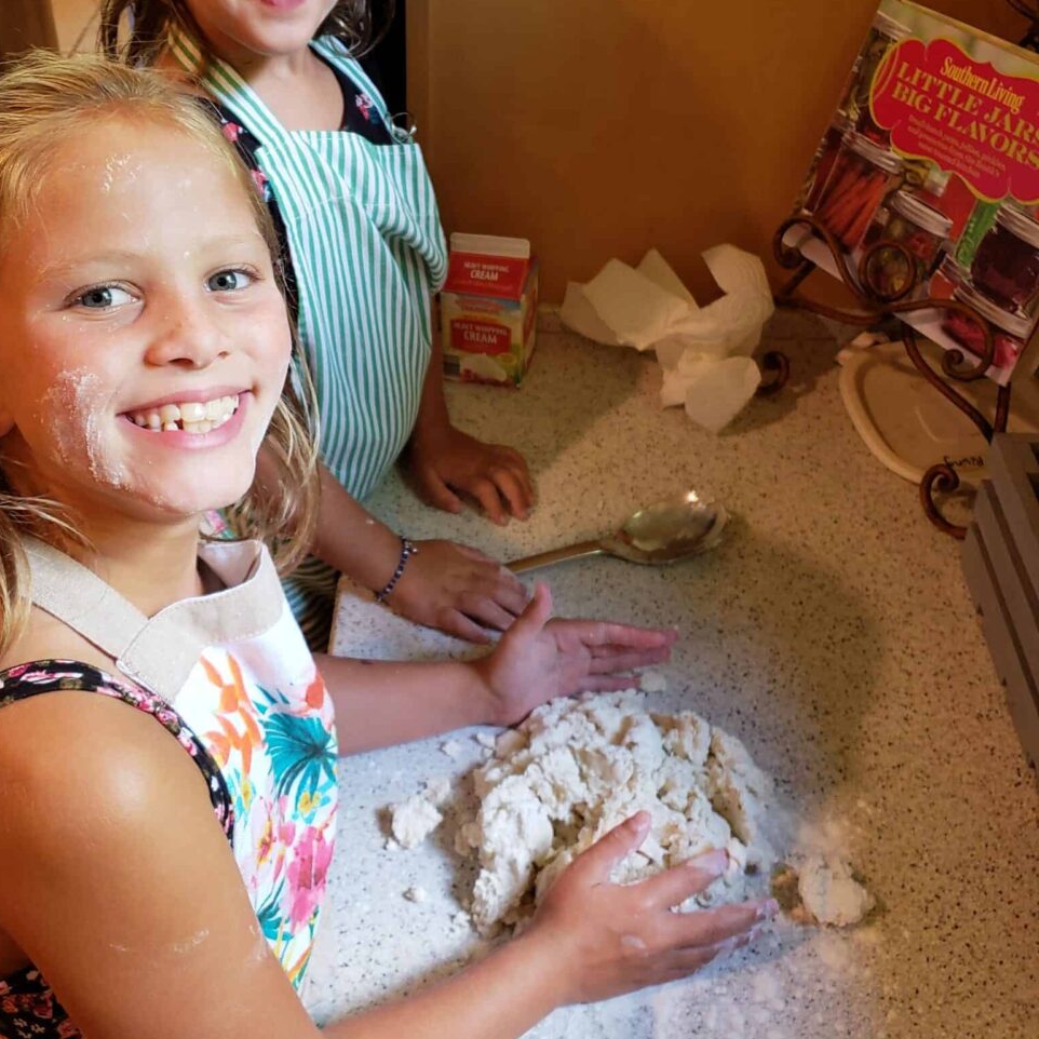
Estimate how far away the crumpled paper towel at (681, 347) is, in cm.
116.5
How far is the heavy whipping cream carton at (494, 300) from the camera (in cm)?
116.1
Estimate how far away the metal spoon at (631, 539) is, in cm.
101.1
